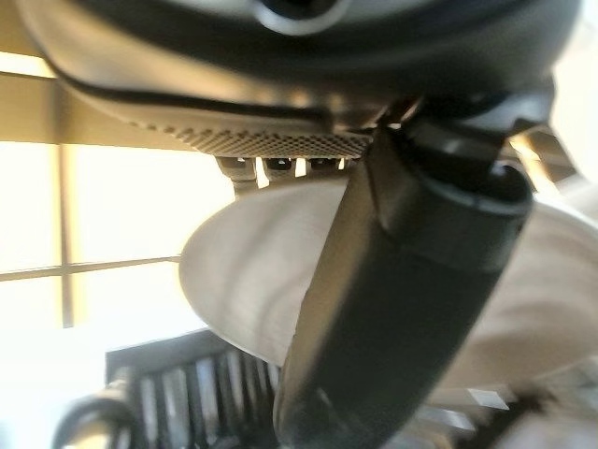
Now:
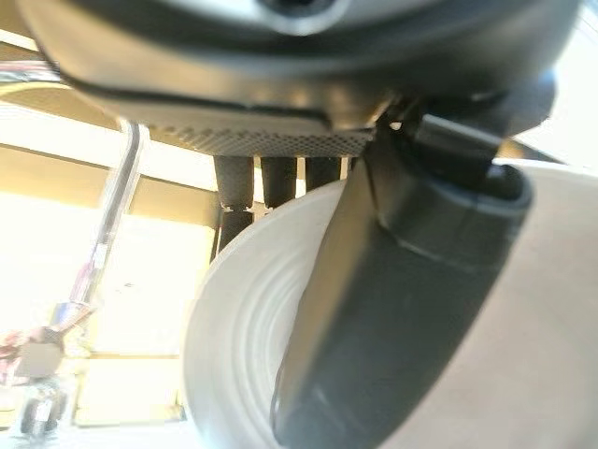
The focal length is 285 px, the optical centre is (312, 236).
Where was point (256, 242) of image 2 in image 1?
moved
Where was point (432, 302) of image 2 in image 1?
on the gripper
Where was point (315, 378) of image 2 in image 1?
moved
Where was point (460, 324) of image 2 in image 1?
on the gripper
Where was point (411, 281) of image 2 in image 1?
on the gripper
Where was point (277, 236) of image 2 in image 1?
moved
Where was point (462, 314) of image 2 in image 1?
on the gripper
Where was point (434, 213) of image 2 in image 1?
on the gripper
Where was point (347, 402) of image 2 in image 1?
moved
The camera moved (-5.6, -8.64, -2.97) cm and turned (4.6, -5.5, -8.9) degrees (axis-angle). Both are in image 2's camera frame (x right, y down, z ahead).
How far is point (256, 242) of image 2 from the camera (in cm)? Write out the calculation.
Same point in image 1: it moved, so can't triangulate
Depth: about 10.7 cm
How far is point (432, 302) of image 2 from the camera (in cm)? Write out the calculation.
Same point in image 1: it moves with the camera, so can't triangulate
Depth: about 6.0 cm
